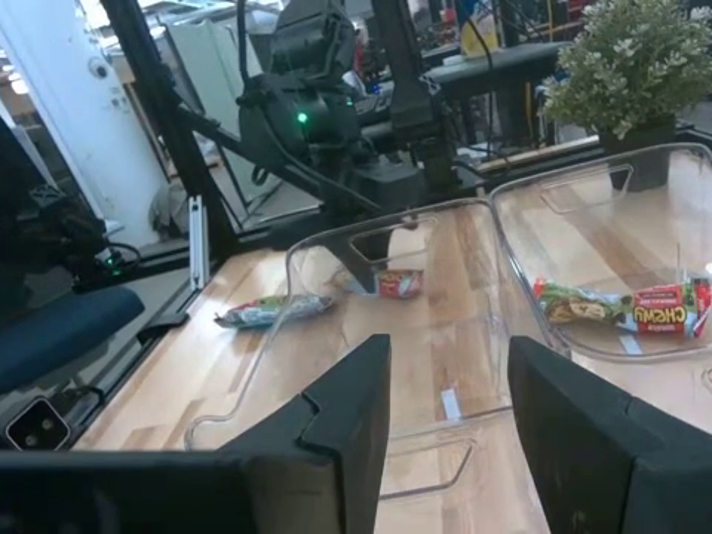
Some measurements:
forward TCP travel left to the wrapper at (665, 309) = 22.1 cm
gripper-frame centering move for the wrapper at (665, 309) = right: 18.0 cm, down: 9.5 cm
